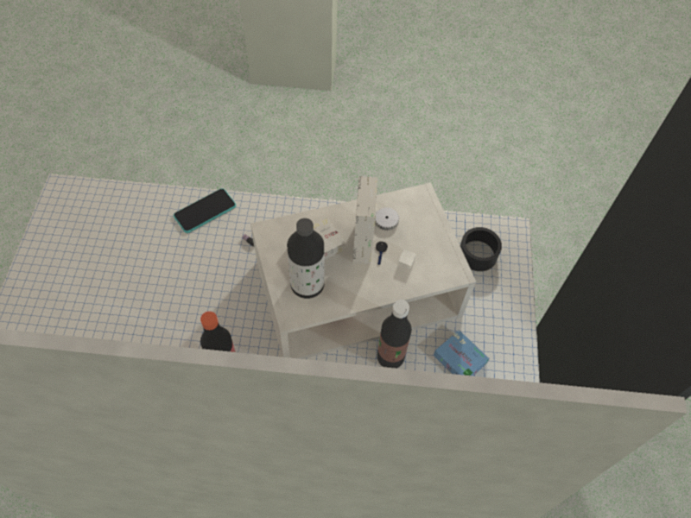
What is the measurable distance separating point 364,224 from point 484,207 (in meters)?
1.538

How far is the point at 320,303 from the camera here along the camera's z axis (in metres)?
1.324

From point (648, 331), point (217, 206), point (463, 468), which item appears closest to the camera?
point (463, 468)

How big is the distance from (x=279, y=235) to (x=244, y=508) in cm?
66.9

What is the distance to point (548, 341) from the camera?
1999 millimetres

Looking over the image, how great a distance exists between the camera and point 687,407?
2.278 metres

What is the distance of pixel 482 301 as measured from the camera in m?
1.515

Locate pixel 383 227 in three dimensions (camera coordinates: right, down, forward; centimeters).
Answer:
(8.1, -6.6, 141.3)

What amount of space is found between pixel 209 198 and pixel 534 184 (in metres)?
1.588

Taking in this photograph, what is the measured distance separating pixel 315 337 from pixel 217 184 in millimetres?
1436

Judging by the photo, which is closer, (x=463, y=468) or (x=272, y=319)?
(x=463, y=468)

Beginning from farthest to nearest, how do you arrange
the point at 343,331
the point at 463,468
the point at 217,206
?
the point at 217,206 > the point at 343,331 > the point at 463,468

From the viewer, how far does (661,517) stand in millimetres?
2088

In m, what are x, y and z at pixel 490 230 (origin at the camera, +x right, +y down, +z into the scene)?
(0.336, -0.065, 1.558)

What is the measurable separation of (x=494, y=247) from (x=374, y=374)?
32.63 inches

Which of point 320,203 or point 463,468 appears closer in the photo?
point 463,468

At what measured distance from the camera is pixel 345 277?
135.6 cm

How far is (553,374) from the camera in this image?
1916 mm

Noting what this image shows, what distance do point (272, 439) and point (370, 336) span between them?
1.415ft

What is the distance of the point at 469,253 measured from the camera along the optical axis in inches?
60.02

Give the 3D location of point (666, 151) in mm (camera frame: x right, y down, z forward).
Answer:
(627, -210, 1313)

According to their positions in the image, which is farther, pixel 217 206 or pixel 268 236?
pixel 217 206

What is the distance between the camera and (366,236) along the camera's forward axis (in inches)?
50.76
